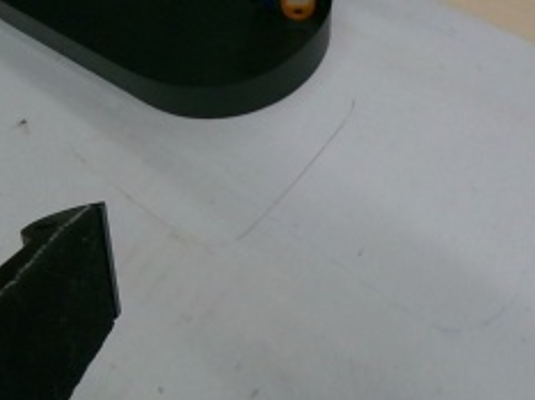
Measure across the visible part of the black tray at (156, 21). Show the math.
Actual size: about 22.2 cm
Opposite edges: (8, 21), (328, 21)
Size in the image = 328 - 8 = 320 px
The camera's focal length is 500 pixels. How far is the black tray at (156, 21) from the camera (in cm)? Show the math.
Distance from the camera = focal length * actual size / size in the image = 500 * 22.2 / 320 = 34.7 cm
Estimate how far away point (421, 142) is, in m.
0.297
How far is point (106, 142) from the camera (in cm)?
30.5
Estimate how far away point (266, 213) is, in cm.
27.8
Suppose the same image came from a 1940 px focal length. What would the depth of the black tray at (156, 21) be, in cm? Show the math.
Distance from the camera = focal length * actual size / size in the image = 1940 * 22.2 / 320 = 134.6 cm
